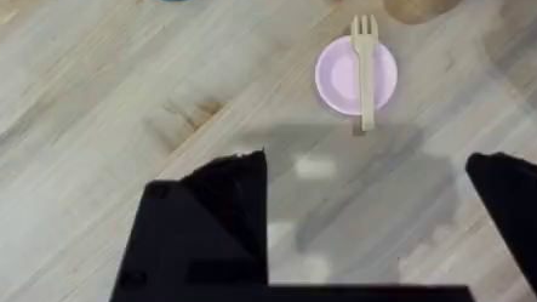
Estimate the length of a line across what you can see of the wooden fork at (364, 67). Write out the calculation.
Real size ≈ 11.6 cm
Opposite edges: (364, 15), (364, 131)
Size in the image = 131 - 15 = 116 px
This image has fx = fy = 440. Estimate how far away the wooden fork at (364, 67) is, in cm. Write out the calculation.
Depth = focal length × real size / size in the image = 440 × 11.6 / 116 = 44.0 cm
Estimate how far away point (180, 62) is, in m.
0.458
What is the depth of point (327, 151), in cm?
43.9
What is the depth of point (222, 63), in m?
0.454
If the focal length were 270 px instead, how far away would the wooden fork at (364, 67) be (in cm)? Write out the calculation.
Depth = focal length × real size / size in the image = 270 × 11.6 / 116 = 27.0 cm
